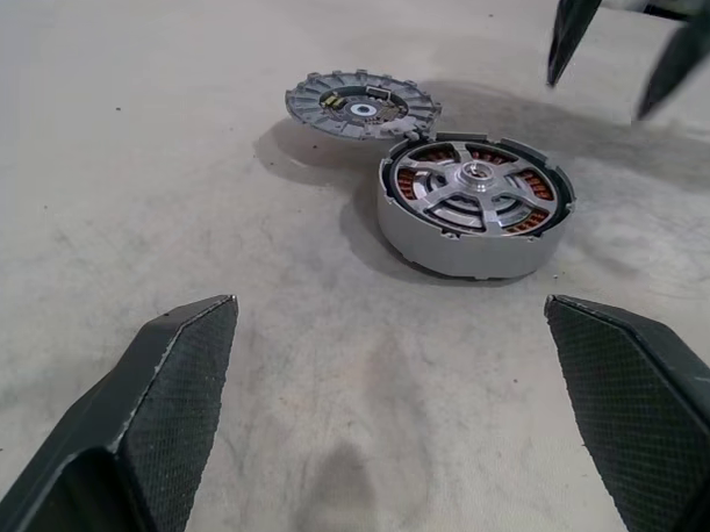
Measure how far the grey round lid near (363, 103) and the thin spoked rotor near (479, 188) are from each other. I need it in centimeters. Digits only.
11
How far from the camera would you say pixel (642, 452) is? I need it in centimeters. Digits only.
7
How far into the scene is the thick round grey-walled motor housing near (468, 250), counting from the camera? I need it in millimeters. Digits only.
191
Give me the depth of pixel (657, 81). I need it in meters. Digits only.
0.22
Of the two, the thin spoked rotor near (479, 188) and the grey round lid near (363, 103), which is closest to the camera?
thin spoked rotor
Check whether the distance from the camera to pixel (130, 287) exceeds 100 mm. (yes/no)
yes
